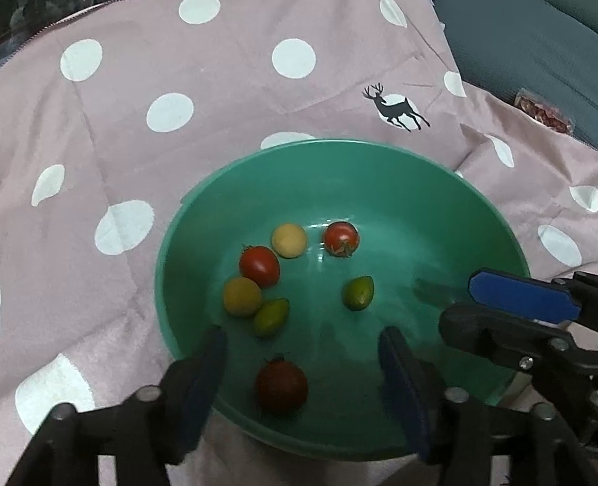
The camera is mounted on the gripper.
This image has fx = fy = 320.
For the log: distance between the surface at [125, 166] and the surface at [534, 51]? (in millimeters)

742

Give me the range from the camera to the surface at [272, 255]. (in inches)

8.9

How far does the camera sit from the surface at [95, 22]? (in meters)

0.321

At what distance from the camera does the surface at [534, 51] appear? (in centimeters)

41.3

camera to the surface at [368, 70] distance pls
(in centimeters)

43.7

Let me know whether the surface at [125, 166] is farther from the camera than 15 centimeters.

Yes

